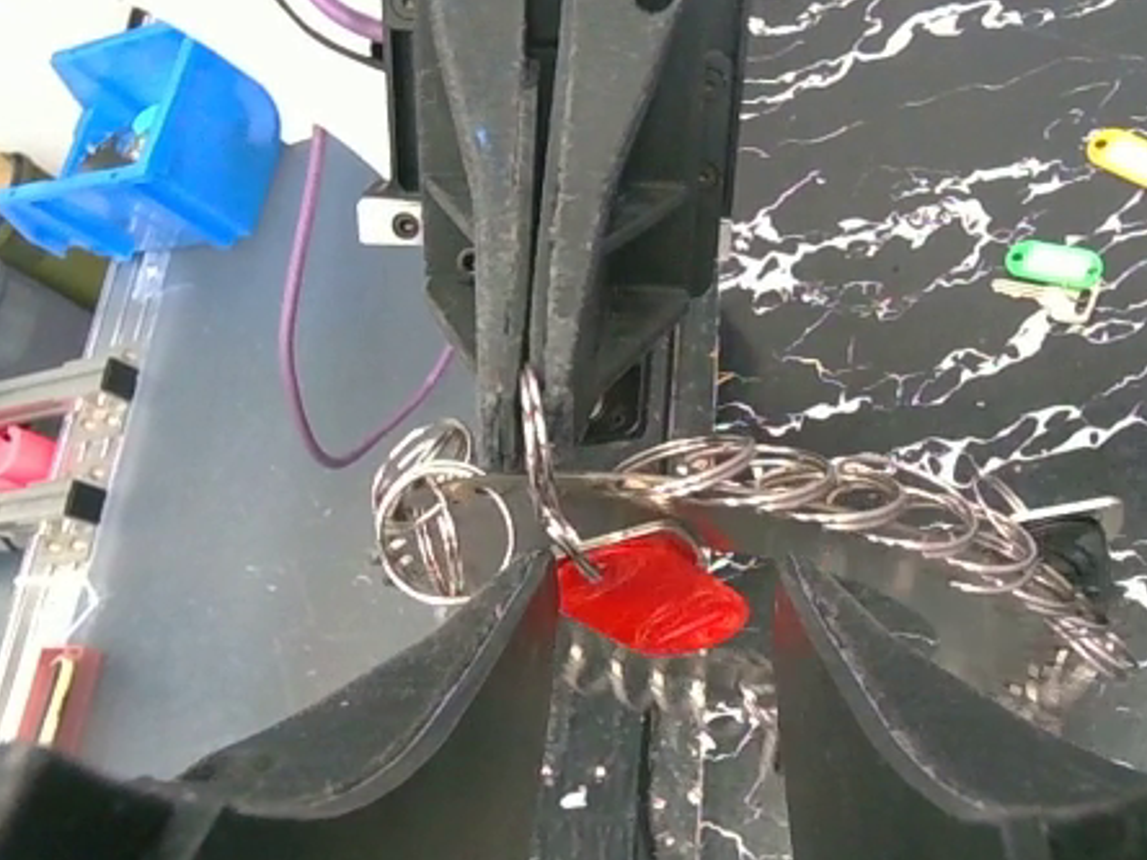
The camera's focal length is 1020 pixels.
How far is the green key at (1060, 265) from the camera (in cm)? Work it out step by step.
True size ≈ 4.7 cm
Opposite edges: (1006, 257), (1100, 272)
Size in the image = √((1100 - 1006)² + (272 - 257)²) = 95 px
Depth = focal length × true size / size in the image = 1020 × 4.7 / 95 = 50.5 cm
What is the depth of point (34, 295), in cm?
206.4
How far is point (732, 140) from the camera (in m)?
0.206
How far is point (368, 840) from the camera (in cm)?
5.7
